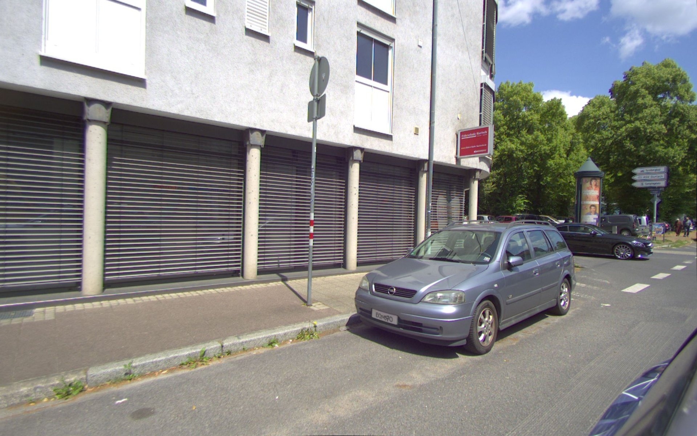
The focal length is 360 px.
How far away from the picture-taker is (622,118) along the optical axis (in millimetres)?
30028

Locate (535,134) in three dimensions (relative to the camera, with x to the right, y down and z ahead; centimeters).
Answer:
(1988, -786, 3741)

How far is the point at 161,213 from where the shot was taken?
615cm

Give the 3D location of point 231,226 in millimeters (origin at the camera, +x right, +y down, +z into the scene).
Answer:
(-2123, 237, 6775)

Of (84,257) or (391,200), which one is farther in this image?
(391,200)

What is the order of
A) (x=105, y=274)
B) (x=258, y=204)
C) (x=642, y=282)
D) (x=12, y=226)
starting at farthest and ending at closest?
(x=642, y=282)
(x=258, y=204)
(x=105, y=274)
(x=12, y=226)

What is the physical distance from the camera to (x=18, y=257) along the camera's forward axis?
16.6 ft

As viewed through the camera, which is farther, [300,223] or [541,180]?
[541,180]

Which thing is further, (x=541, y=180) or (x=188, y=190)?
(x=541, y=180)

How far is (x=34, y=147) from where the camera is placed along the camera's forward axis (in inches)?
197

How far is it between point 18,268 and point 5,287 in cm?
27

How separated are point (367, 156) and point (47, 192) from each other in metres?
6.07

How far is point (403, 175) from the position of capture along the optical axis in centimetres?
970

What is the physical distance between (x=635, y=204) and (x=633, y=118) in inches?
281

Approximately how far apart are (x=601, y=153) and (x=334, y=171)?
3223cm

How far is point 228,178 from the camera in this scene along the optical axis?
683 cm

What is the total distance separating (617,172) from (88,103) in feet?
134

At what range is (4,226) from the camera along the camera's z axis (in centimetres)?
483

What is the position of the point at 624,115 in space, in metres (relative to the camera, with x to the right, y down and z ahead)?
(23.74, -7.96, 30.42)

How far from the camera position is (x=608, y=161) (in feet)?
103

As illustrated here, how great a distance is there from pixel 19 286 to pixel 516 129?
43238 mm

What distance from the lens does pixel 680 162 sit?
2921 centimetres

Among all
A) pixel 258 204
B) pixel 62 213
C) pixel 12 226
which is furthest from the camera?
pixel 258 204
